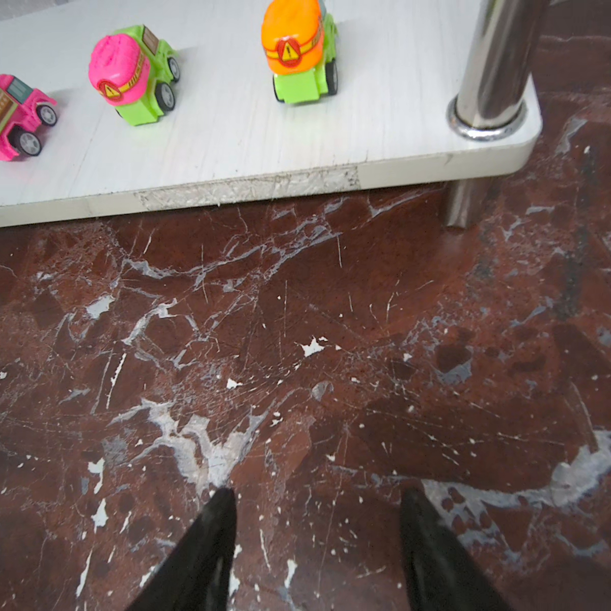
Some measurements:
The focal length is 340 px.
Operator: Right or left — which way should the gripper go to line up with the white shelf board seen at (239, 147)?
A: right B: left
Robot: B
Operator: Would 90 millimeters of travel straight ahead put the fingertips further forward than the white shelf board seen at (239, 147)?
A: Yes B: No
Robot: B
Operator: Avoiding the white shelf board seen at (239, 147): gripper up or down in frame?
A: down B: up
Robot: A
